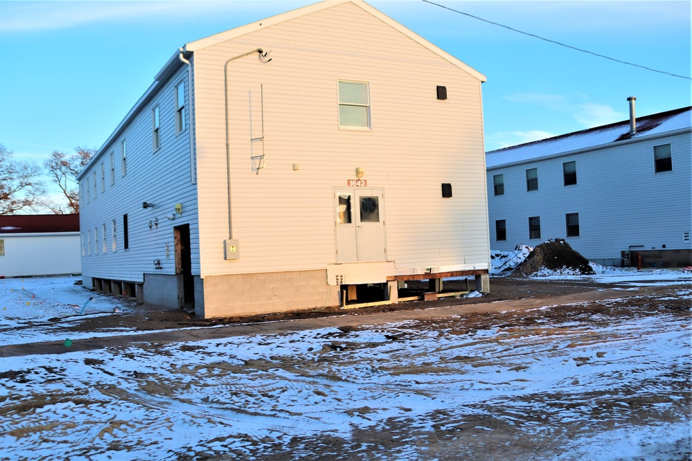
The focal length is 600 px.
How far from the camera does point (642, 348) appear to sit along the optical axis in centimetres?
815

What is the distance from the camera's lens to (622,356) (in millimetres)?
7684

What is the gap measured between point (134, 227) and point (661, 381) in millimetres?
16367

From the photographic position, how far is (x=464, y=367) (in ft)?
24.4

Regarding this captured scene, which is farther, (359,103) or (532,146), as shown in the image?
(532,146)

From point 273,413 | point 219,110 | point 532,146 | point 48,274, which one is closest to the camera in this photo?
point 273,413

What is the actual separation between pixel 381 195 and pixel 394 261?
1.71 metres

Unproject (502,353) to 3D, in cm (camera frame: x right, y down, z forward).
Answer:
(215, 169, 823)

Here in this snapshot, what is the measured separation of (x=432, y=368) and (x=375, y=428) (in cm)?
247

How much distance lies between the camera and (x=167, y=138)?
1508 centimetres

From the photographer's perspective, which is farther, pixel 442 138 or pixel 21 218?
pixel 21 218

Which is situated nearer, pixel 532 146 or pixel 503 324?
pixel 503 324

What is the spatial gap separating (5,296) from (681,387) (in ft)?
72.1

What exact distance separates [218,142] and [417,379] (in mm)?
8204

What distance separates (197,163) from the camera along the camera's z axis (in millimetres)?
12992

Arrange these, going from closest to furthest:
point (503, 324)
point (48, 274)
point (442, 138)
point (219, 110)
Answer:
point (503, 324)
point (219, 110)
point (442, 138)
point (48, 274)

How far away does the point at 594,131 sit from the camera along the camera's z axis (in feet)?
105

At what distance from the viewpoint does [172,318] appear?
43.5 feet

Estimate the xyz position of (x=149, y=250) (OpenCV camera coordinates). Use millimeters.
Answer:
(-5587, 563, 17078)

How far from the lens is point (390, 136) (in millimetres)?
15367

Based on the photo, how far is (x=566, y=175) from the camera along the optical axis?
30656mm

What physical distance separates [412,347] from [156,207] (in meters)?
9.95

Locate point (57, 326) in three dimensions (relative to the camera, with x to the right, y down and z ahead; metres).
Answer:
(-6.03, 2.01, 12.55)
